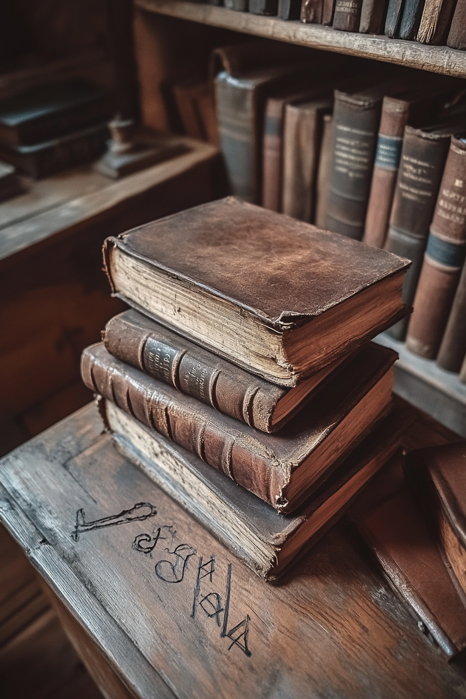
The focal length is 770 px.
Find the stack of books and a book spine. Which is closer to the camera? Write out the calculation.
Stack of books: at (249, 370), depth ≈ 62.1 cm
Book spine: at (415, 206), depth ≈ 77.6 cm
Comparison: 62.1 < 77.6
Closer to the camera: stack of books
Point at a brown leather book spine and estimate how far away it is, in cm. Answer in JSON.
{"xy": [192, 370], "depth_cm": 64.9}
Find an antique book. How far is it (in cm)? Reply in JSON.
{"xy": [243, 444], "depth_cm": 63.2}
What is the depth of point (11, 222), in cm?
90.3
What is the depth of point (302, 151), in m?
0.871
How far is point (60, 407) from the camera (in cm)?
102.8
